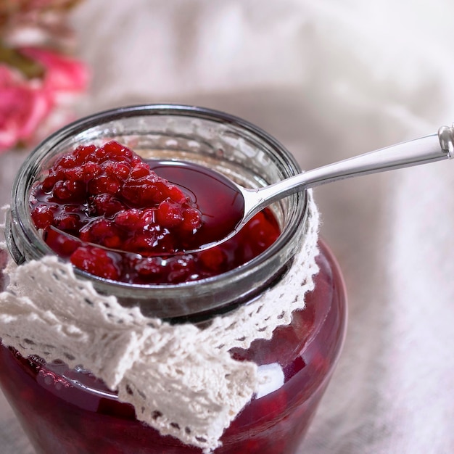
Operator: Quick question, how long is the jar rim near (161, 289)? In mm, please.
Robot: Maybe 62 mm.
Operator: The red berry near (96, 262): how long? In mm, please.
Robot: Probably 10 mm.
Operator: distance from camera to the red berry near (96, 262)? In mm, please.
Robot: Approximately 201 mm.
